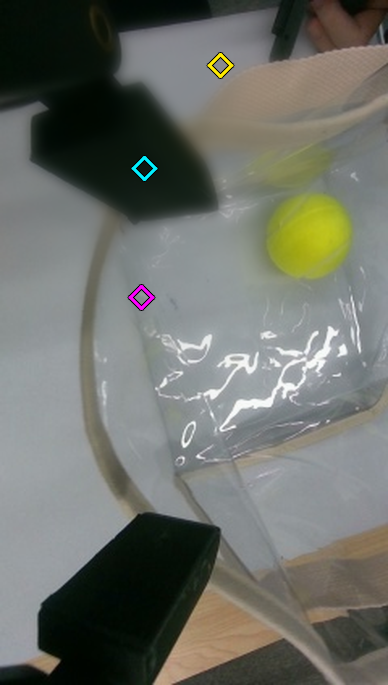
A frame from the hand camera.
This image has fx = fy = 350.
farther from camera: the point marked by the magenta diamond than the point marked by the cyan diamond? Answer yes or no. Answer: yes
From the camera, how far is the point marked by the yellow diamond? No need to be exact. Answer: 12 inches
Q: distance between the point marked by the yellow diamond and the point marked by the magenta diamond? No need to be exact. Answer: 8 inches
